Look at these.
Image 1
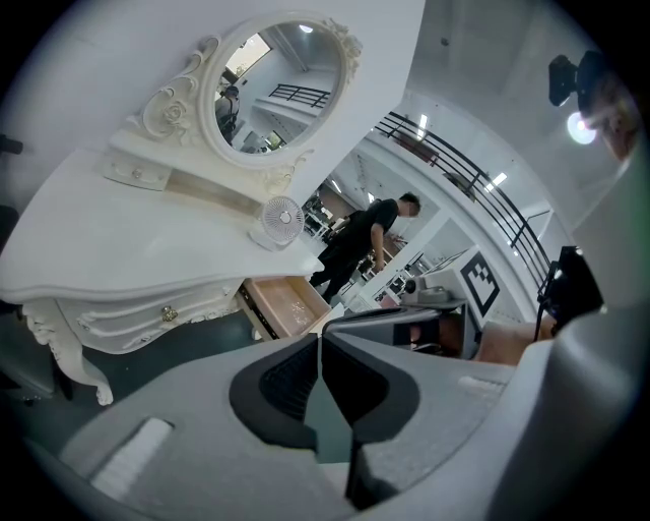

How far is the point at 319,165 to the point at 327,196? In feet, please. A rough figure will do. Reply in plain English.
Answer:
A straight line from the point at 319,165 to the point at 327,196 would be 14 feet long.
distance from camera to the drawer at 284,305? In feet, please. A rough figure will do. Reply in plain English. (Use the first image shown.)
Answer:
The distance between the lens and the drawer at 284,305 is 2 feet.
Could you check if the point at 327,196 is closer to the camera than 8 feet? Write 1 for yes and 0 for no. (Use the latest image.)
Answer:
0
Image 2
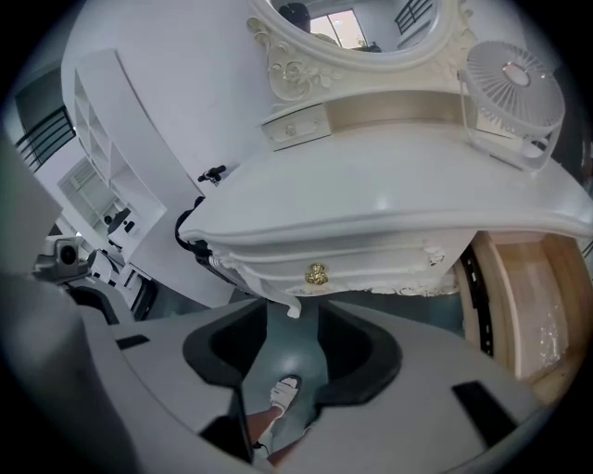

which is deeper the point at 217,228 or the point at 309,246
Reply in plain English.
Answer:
Seen from the camera, of the point at 217,228 and the point at 309,246 the further one is the point at 217,228.
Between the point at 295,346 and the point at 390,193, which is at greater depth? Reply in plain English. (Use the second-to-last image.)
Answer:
Of the point at 295,346 and the point at 390,193, the more remote from the camera is the point at 390,193.
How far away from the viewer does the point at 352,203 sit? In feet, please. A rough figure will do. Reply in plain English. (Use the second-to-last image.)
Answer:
As far as I can tell, the point at 352,203 is 15 feet from the camera.
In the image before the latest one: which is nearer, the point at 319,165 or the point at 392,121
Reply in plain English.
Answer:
Looking at the point at 319,165 and the point at 392,121, the camera sits closer to the point at 319,165.
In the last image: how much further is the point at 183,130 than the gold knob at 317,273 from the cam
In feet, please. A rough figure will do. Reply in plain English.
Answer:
The extra depth of the point at 183,130 over the gold knob at 317,273 is 1 foot.
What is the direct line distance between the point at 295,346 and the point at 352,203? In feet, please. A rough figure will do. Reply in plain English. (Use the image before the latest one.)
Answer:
From the point at 295,346 to the point at 352,203 it is 16 feet.
